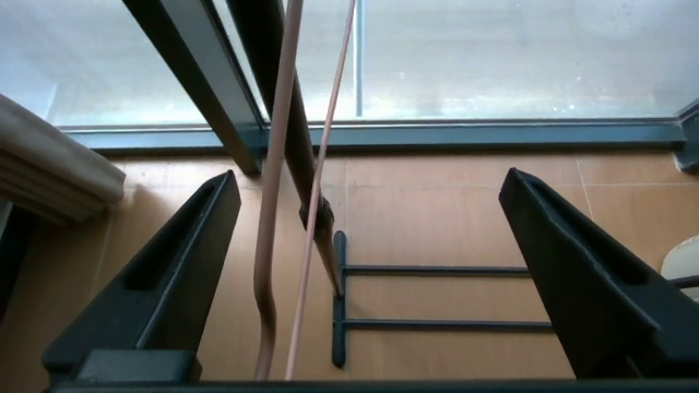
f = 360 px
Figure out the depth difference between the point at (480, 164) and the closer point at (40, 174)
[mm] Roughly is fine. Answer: 262 millimeters
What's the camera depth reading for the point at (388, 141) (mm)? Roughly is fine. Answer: 1257 millimeters
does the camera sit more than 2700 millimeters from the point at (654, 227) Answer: no
